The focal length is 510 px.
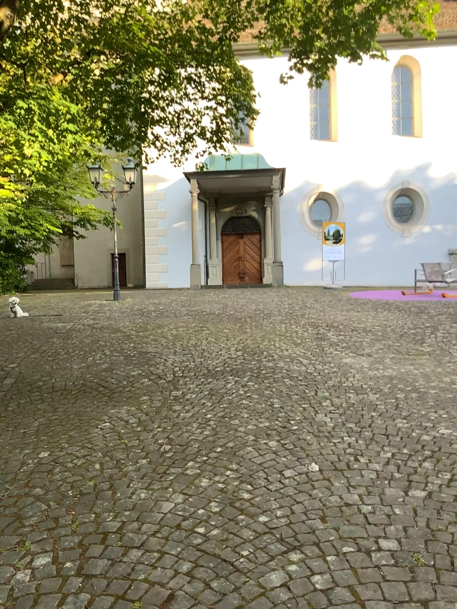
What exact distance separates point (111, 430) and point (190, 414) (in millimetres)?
624

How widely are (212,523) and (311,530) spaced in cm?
45

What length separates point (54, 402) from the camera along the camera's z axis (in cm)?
478

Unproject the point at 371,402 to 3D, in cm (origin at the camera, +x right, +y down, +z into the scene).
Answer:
(112, 81, 394)

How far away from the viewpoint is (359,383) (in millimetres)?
4480

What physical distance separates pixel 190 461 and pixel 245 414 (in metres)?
0.94

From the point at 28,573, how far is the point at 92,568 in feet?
0.86

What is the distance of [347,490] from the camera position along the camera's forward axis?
2.57m

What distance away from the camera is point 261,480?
2717 millimetres

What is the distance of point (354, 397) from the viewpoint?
13.4ft

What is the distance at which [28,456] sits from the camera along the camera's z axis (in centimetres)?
336

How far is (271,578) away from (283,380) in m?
2.91

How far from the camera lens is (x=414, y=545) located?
2.08 meters

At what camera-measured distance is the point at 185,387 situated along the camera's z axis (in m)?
4.85

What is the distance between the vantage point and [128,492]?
8.83 ft

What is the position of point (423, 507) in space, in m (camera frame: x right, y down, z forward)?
(0.92, 0.98, 2.37)

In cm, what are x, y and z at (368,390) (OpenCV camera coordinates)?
(119, 78, 425)
